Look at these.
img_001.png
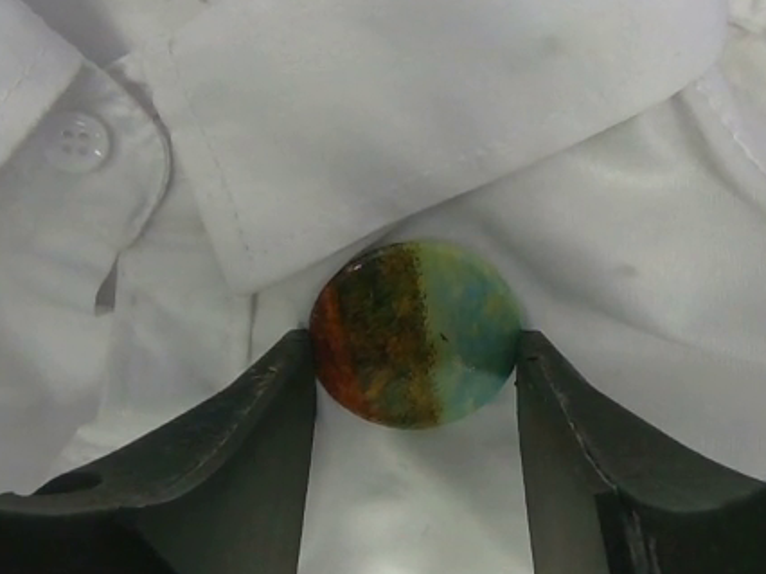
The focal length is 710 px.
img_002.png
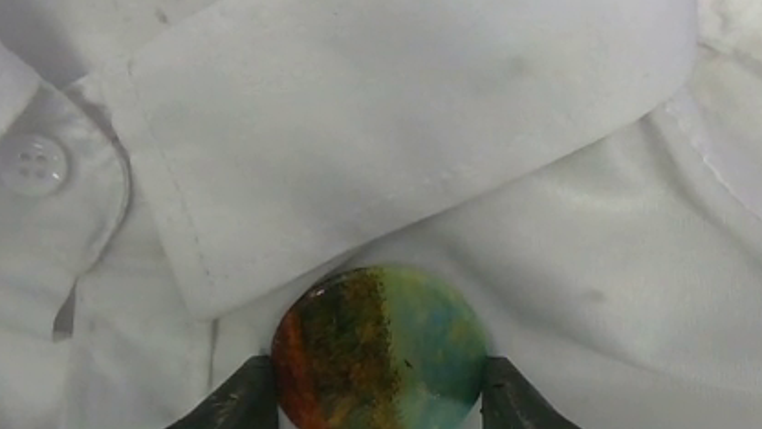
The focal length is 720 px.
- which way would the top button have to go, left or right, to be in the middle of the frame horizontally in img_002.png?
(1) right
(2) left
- (1)
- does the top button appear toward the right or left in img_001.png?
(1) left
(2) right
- (1)
